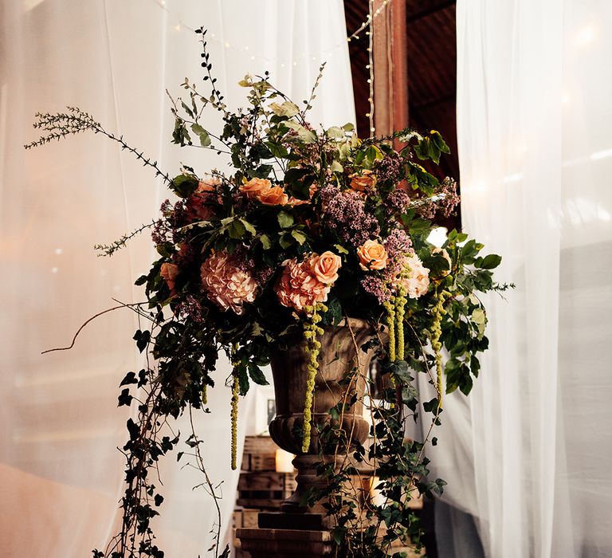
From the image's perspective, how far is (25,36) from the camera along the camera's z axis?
1905 mm

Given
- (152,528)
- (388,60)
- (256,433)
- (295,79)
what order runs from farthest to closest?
(256,433) > (388,60) > (295,79) > (152,528)

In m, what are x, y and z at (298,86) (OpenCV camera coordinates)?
(-0.02, -0.61, 2.17)

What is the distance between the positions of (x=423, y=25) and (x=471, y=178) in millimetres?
2957

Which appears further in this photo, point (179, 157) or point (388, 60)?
point (388, 60)

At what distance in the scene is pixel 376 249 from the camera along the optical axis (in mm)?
1079

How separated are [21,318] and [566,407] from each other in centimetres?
137

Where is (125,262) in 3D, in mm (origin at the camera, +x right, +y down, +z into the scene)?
(-465, -42, 1765)

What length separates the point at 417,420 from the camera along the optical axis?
232 cm

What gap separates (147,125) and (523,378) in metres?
1.21

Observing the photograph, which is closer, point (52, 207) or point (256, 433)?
point (52, 207)

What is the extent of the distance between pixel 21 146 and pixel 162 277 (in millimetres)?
833

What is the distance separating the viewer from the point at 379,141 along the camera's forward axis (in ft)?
3.99

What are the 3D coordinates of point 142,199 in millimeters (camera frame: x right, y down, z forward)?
(-436, -211, 1822)

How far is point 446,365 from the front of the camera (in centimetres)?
138

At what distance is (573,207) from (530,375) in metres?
0.44

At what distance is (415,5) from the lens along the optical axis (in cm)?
442

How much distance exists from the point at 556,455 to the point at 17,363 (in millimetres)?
1343

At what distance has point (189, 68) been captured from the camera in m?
1.96

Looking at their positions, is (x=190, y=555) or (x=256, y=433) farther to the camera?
(x=256, y=433)

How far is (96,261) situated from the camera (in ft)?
5.80

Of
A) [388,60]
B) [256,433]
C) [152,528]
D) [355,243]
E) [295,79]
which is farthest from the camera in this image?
[256,433]

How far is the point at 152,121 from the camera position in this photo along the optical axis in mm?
1869
